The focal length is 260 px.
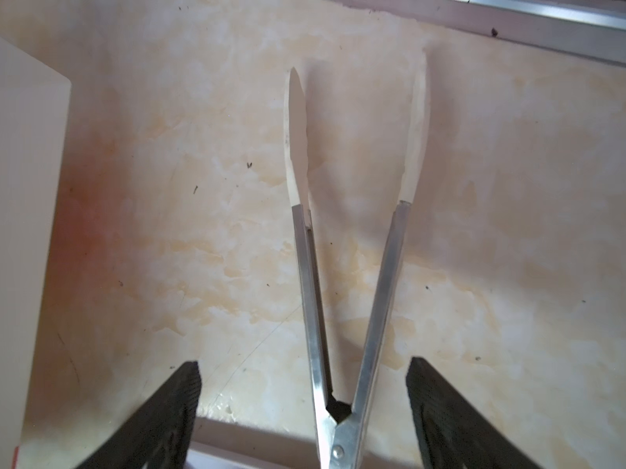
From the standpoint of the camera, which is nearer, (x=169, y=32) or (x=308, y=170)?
(x=308, y=170)

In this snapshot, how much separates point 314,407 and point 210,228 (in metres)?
0.133

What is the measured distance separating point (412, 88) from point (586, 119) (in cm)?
9.8

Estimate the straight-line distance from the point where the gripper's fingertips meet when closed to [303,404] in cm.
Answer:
9.4

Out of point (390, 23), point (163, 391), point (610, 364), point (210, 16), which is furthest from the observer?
point (210, 16)

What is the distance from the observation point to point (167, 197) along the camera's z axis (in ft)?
0.681

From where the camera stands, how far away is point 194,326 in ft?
0.629

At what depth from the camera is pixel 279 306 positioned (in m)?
0.181

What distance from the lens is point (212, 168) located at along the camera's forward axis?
20.3cm

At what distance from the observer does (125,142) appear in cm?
22.1

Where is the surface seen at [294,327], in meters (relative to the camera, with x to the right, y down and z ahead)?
(-0.013, 0.059, 0.178)

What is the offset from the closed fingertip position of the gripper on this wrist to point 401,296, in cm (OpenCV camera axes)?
(6.1, -1.3, 7.3)

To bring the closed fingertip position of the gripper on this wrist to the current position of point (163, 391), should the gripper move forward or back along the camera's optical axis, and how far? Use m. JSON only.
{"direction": "back", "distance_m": 0.020}

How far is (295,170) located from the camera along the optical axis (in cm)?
17.7

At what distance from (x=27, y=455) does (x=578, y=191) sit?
0.434 meters

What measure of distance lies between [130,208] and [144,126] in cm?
6.8

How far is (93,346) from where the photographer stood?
0.207 meters

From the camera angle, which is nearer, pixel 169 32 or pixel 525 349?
pixel 525 349

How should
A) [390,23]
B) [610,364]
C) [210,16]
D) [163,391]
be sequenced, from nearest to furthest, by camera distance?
[163,391] → [610,364] → [390,23] → [210,16]

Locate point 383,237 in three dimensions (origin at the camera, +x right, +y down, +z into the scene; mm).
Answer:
(45, 2, 173)

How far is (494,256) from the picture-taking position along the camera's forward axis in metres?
0.161

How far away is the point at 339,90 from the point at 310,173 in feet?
0.199

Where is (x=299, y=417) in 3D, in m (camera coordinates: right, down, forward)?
(-0.009, 0.111, 0.172)

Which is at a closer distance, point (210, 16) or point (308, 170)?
point (308, 170)

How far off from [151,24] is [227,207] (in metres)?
0.185

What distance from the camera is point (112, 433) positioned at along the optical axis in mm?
196

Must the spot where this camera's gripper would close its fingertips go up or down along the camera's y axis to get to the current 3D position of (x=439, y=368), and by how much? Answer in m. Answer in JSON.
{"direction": "down", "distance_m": 0.025}
